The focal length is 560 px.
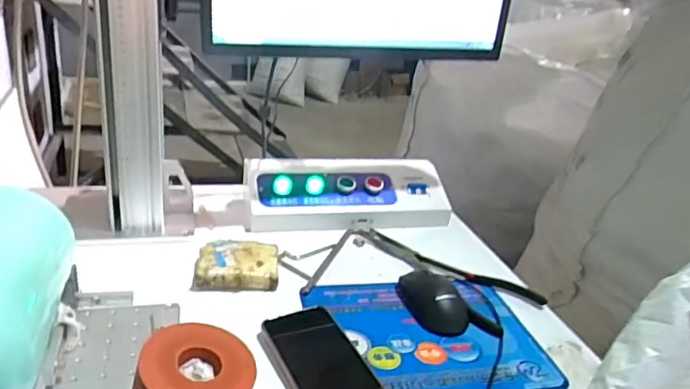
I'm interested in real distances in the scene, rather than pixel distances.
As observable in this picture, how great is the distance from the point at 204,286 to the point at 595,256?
53.8 cm

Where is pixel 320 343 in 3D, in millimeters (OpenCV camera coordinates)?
(-25, 154, 581)

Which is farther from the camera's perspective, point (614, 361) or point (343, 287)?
point (343, 287)

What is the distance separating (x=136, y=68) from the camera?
2.215 feet

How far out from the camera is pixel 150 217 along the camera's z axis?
0.753 meters

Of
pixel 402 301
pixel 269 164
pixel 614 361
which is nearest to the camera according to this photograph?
pixel 614 361

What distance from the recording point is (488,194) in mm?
1252

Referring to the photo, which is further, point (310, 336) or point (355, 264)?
point (355, 264)

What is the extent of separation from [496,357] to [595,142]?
0.396 metres

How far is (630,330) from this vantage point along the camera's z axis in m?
0.442

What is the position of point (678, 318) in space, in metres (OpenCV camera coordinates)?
(0.254, 0.095, 0.426)

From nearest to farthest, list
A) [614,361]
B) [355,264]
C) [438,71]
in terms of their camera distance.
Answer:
1. [614,361]
2. [355,264]
3. [438,71]

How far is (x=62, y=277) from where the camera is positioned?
0.535 meters

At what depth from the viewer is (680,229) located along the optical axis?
0.603 metres

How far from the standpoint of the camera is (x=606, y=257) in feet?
2.519

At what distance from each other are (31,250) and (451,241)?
57.8cm

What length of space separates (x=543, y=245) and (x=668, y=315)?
528 mm

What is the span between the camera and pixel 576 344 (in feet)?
2.096

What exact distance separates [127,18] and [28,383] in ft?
1.358

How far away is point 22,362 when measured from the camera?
1.384ft

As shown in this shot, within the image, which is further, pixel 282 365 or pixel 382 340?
pixel 382 340

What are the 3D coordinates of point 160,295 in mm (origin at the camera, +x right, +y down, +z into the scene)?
(-214, 117, 647)

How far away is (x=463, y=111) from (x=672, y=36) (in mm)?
504
